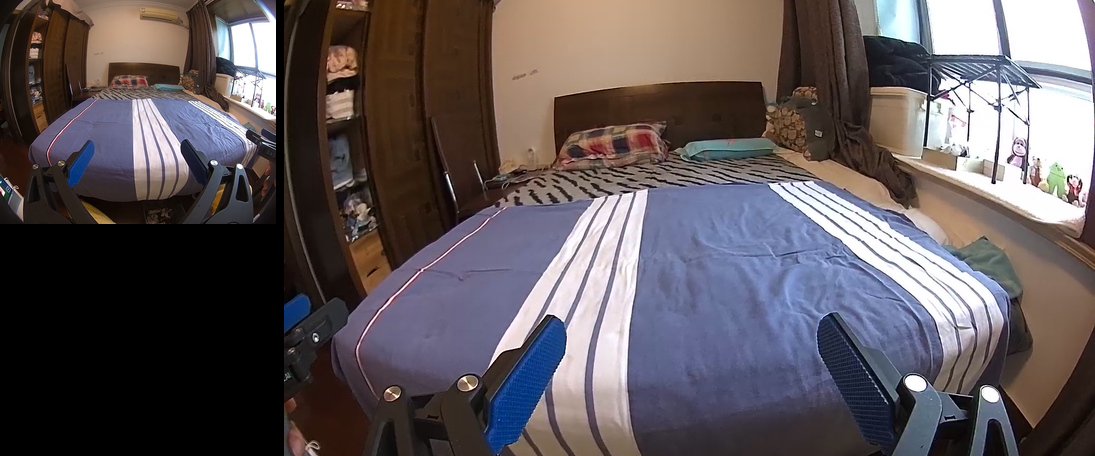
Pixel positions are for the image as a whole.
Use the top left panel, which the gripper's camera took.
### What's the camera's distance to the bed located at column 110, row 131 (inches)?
The z-distance from the camera to the bed located at column 110, row 131 is 20.5 in.

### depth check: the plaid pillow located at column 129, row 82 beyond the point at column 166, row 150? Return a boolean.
true

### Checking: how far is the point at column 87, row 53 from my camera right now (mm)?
The distance between the lens and the point at column 87, row 53 is 1904 mm.

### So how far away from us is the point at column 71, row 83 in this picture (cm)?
Measured from the camera, the point at column 71, row 83 is 145.4 cm away.

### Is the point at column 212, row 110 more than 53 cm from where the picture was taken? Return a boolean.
true

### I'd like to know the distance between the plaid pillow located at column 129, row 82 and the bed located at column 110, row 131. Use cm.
The plaid pillow located at column 129, row 82 and the bed located at column 110, row 131 are 135.8 cm apart.

